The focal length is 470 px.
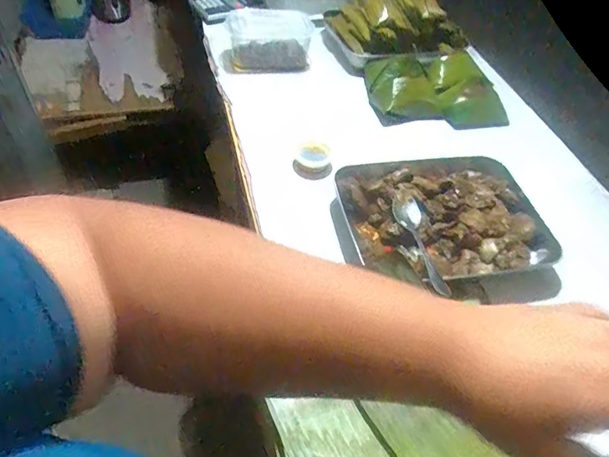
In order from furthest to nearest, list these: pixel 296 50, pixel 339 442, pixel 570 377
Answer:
pixel 296 50, pixel 339 442, pixel 570 377

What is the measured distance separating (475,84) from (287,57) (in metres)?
0.33

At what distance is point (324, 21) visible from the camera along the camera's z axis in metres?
0.94

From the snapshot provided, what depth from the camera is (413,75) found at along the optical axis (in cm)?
79.2

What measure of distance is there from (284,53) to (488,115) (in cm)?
37.4

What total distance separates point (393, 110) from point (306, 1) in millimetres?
351

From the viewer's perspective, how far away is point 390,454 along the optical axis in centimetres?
41.7

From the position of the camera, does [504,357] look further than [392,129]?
No

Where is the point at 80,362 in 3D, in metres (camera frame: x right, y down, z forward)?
(-0.117, 0.069, 0.244)

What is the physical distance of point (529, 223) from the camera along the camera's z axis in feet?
1.94

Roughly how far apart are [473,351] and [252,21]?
71.9 centimetres

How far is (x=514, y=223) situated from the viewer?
0.59 metres

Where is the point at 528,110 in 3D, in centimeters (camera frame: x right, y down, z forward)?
(39.0, -20.6, 81.8)

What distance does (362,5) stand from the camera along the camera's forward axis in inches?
33.69

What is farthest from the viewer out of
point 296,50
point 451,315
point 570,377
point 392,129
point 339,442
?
point 296,50

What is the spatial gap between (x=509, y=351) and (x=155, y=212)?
0.22 metres

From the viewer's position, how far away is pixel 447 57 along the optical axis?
83.9 cm

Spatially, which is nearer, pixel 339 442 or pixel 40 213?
pixel 40 213

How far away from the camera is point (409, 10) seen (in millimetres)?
838

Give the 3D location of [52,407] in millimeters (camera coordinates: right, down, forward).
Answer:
(-133, 94, 248)

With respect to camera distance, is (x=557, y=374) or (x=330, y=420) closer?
(x=557, y=374)

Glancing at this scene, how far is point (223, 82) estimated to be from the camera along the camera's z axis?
2.724 feet

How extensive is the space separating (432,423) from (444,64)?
0.63 metres
